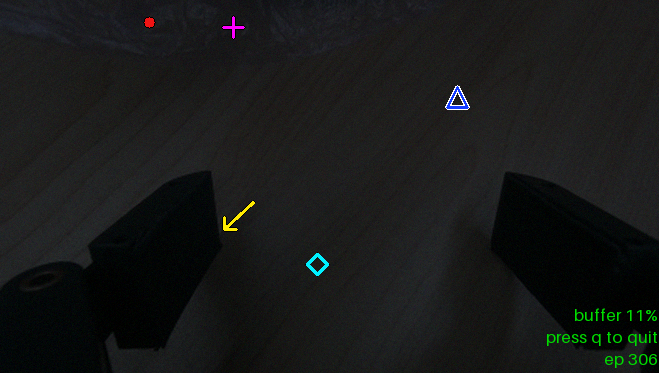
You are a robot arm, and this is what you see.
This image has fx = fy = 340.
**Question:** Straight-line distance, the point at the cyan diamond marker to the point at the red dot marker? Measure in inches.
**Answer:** 5.0

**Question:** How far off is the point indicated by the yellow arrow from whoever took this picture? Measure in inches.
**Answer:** 4.0

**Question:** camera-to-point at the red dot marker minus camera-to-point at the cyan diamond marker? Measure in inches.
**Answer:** 1.7

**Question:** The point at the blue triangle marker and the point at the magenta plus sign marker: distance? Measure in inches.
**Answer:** 3.8

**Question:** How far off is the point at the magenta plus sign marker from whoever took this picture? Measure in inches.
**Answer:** 5.6

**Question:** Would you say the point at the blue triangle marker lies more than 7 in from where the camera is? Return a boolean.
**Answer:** False

